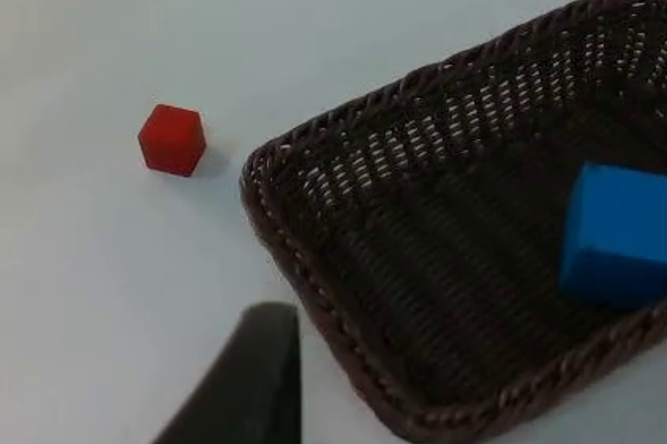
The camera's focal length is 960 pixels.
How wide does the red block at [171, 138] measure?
~39 millimeters.
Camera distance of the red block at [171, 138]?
~564 millimeters.
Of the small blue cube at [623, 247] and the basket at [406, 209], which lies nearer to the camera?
The small blue cube.
